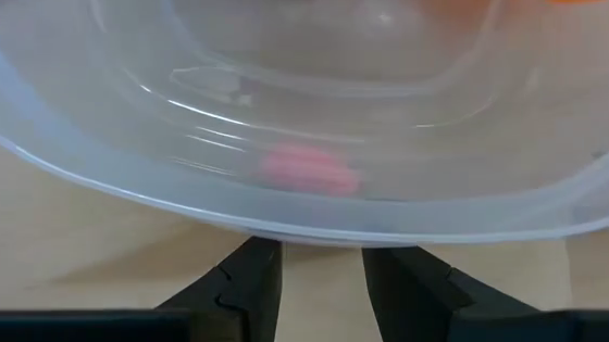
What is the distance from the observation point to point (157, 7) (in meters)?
0.112

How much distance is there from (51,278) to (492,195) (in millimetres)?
158

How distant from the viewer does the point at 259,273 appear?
0.070 m

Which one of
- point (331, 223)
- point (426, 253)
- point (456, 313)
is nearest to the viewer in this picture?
point (456, 313)

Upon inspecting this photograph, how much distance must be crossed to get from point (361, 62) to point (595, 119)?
0.085m

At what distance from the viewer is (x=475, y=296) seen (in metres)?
0.062

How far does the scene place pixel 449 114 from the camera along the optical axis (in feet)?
0.394

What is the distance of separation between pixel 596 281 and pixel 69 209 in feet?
0.640

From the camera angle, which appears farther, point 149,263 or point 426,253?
point 149,263

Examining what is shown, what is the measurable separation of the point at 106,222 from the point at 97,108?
38 mm

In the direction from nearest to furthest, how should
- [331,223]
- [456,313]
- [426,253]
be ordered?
[456,313] → [426,253] → [331,223]

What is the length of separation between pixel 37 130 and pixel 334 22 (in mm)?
101

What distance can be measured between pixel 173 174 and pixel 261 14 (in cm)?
5.9

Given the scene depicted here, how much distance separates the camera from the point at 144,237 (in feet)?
0.394

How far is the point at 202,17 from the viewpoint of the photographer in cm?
11.3

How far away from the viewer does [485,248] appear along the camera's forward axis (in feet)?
0.419

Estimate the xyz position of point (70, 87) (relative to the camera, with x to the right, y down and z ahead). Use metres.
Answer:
(-0.075, -0.027, 0.111)

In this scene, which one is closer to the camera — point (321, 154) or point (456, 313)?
point (456, 313)

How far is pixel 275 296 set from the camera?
0.086m

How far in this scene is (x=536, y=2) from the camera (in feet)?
0.384

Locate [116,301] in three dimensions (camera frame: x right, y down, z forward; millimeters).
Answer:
(-68, 48, 125)

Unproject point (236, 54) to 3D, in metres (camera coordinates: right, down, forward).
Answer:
(-0.022, -0.038, 0.116)

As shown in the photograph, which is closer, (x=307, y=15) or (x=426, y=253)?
(x=426, y=253)
